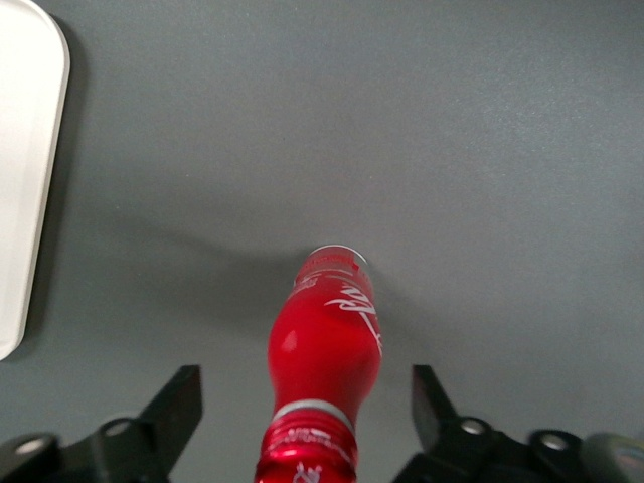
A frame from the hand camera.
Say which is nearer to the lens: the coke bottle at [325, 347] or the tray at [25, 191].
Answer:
the coke bottle
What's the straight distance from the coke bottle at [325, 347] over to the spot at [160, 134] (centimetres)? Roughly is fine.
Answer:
about 21 cm
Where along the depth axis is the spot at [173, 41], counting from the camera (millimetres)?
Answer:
about 256 mm
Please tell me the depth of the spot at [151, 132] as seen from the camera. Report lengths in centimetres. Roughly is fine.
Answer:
about 27 cm
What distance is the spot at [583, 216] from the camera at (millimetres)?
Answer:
about 273 mm
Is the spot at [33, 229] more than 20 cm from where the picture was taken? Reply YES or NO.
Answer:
YES
